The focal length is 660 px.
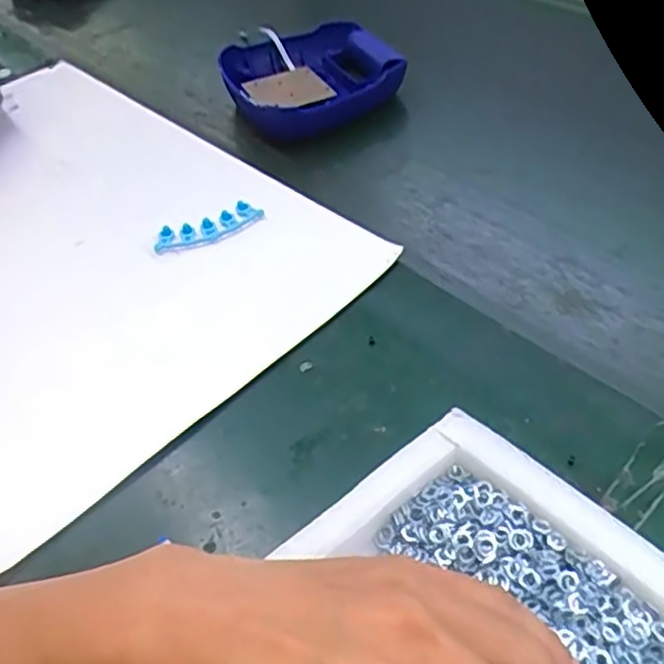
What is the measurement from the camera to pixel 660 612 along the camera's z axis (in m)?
0.31

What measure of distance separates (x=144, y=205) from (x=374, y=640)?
0.90m

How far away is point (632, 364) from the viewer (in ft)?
1.49

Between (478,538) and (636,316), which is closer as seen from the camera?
(478,538)

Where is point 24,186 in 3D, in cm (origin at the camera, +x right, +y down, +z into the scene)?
(-36.9, -17.5, 79.8)

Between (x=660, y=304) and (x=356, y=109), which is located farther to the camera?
(x=356, y=109)

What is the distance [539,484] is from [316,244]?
419mm

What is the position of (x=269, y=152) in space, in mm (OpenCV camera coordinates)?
(-66, -190, 701)

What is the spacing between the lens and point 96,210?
92.5cm

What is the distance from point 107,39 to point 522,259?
633 mm

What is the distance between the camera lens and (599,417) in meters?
0.42

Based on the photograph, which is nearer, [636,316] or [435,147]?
[636,316]

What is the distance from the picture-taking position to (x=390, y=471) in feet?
1.20

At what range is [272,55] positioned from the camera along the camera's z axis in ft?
2.49

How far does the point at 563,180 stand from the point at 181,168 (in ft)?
1.89

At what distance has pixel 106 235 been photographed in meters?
0.98

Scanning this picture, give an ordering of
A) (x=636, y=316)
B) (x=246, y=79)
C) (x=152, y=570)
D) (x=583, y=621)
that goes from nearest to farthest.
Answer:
(x=152, y=570), (x=583, y=621), (x=636, y=316), (x=246, y=79)

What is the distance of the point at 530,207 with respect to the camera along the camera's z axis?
1.909 feet

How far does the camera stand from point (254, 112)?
67.9 cm

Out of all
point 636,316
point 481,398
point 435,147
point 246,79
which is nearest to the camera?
point 481,398

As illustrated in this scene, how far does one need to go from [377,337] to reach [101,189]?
1.961ft

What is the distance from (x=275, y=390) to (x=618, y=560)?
225 millimetres

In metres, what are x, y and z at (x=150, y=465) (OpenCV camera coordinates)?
(-0.117, 0.086, 0.428)
